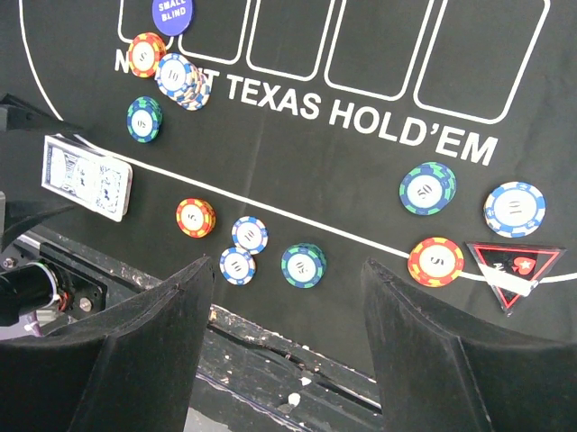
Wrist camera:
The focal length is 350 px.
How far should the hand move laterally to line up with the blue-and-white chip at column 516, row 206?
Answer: Right: 6.9 inches.
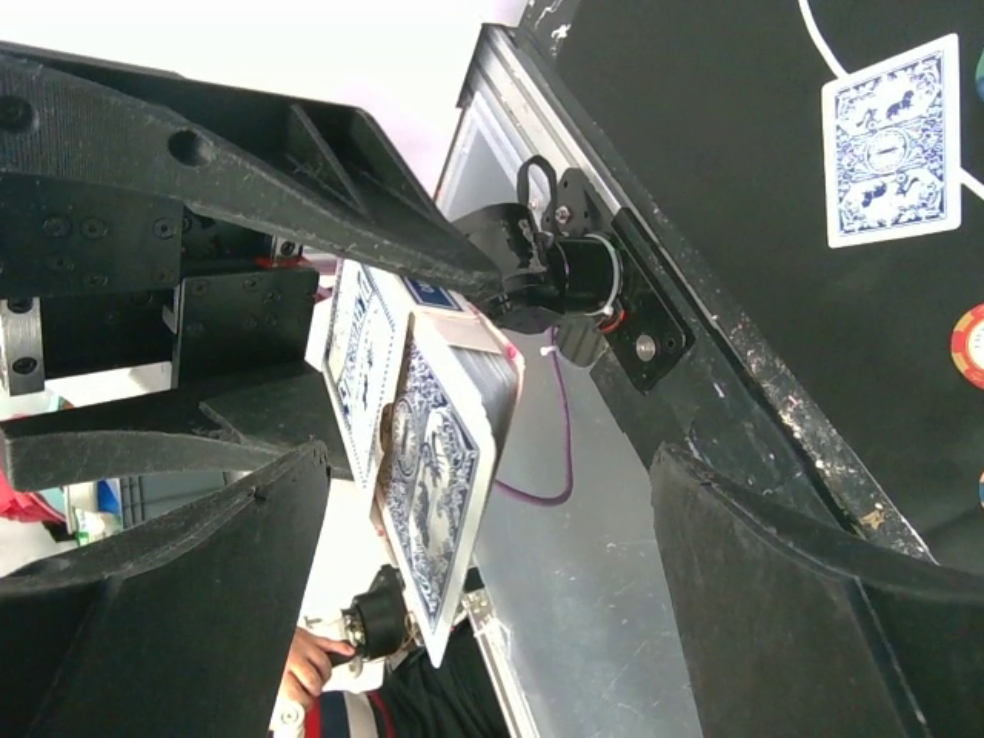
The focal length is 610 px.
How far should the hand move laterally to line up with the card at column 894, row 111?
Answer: Right: 7.9 inches.
